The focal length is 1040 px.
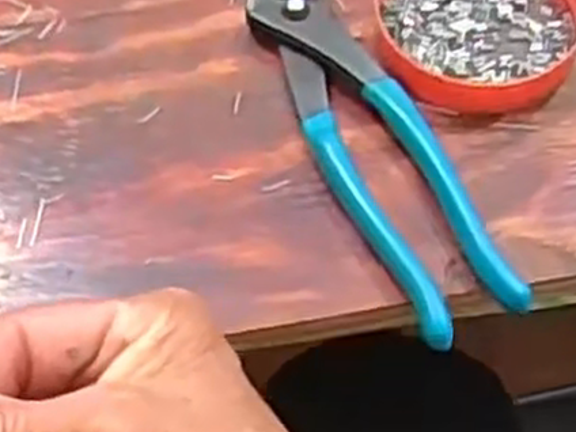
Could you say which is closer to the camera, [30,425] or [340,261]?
[30,425]

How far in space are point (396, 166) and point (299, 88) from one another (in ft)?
0.160

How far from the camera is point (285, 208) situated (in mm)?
371

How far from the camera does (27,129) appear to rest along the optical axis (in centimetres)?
39.2

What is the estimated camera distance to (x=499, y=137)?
0.384 m

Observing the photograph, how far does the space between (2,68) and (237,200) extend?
0.111m

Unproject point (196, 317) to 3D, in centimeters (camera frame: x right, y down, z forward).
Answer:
(-2.4, 2.7, 27.6)

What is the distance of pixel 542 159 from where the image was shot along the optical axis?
0.378m

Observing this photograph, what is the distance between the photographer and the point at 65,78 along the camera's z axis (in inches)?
16.02

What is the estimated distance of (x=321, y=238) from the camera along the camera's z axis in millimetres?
363

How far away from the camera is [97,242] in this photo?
1.199 feet

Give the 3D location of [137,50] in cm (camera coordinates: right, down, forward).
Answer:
(-5.8, -6.4, 41.4)

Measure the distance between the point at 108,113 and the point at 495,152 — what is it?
144 mm

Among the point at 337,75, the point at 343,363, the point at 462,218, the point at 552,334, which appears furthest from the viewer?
the point at 552,334

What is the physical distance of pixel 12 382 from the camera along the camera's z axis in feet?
0.871

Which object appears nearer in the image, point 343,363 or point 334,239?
point 334,239

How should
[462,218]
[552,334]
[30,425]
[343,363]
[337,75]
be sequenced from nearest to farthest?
[30,425] < [462,218] < [337,75] < [343,363] < [552,334]

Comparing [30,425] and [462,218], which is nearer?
[30,425]

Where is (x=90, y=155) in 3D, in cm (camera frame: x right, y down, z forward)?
(-7.1, -2.2, 38.4)

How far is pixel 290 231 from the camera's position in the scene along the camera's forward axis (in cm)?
36.6

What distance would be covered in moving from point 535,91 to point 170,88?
0.139m

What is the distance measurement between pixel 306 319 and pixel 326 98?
9.0cm

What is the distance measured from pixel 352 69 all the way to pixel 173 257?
9.7cm
